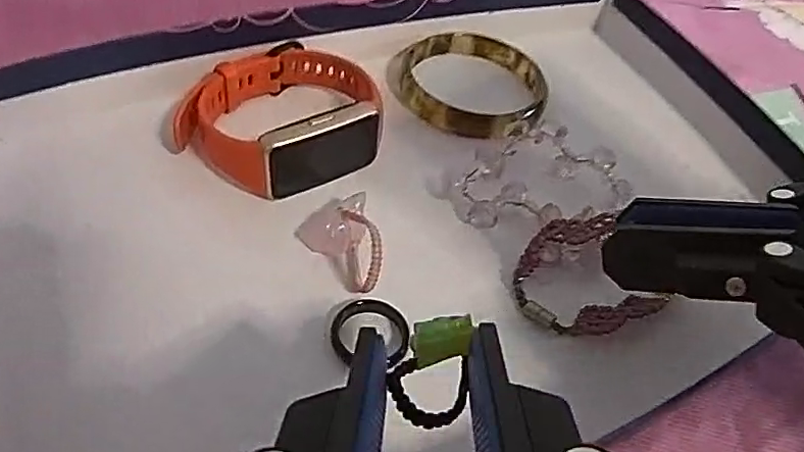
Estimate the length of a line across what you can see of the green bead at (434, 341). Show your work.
Real span ≈ 1.3 cm
Opposite edges: (410, 348), (472, 331)
Apparent span = sqrt((472 - 410)^2 + (348 - 331)^2) = 64 px
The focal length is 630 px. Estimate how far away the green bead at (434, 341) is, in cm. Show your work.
Depth = focal length * real span / apparent span = 630 * 1.3 / 64 = 12.8 cm
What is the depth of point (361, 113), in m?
0.202
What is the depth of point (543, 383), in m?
0.173
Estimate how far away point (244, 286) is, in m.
0.178
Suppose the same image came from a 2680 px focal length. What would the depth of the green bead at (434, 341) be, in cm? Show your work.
Depth = focal length * real span / apparent span = 2680 * 1.3 / 64 = 54.4 cm
